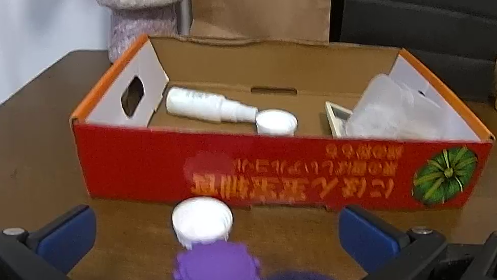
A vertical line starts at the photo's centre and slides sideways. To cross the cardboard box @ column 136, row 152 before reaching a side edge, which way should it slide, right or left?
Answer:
Left
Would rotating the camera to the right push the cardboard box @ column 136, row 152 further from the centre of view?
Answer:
Yes
